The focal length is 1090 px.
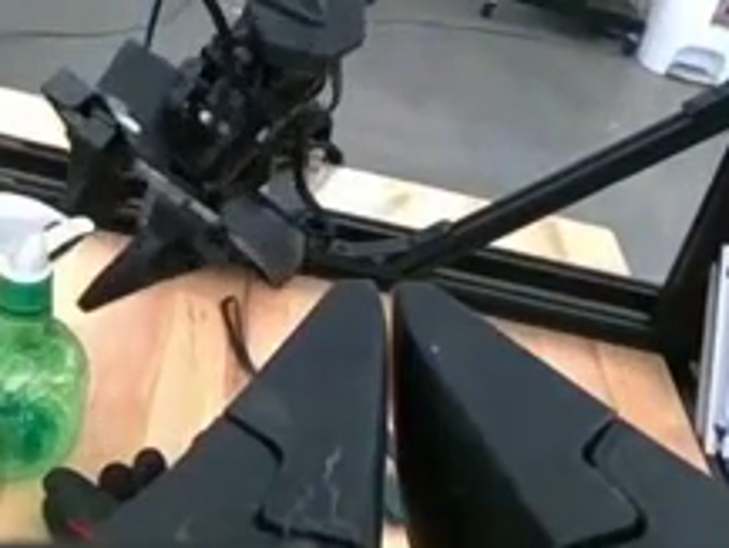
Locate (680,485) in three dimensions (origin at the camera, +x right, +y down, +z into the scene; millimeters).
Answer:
(19, 13, 69)

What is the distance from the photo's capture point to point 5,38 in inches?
114.88

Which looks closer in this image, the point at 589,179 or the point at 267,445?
the point at 267,445

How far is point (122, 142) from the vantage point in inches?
23.84

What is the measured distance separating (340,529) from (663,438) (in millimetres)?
773

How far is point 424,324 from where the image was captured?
9.5 centimetres

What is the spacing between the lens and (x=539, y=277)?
902 millimetres

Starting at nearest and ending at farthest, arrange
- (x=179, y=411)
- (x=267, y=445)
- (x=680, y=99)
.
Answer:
(x=267, y=445) < (x=179, y=411) < (x=680, y=99)

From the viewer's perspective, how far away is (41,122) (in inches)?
35.57

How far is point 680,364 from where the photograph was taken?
0.880 metres

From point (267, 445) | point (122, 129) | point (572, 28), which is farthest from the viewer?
point (572, 28)

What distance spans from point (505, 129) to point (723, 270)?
2592 mm

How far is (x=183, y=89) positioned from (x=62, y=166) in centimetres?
28.8

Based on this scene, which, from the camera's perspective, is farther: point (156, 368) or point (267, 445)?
point (156, 368)

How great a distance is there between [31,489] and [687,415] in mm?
480

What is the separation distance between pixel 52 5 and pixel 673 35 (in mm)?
2273

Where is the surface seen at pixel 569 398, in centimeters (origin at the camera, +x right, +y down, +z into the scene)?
(1.5, 0.9, 8.1)

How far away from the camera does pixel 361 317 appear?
0.316ft

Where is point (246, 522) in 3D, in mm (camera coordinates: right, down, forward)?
(-7, 14, 63)

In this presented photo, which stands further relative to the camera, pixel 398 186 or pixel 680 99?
pixel 680 99

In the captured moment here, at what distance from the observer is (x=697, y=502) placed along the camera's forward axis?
2.61 inches

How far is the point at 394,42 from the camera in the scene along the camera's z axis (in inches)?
148.07

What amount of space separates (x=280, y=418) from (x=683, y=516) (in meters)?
0.027
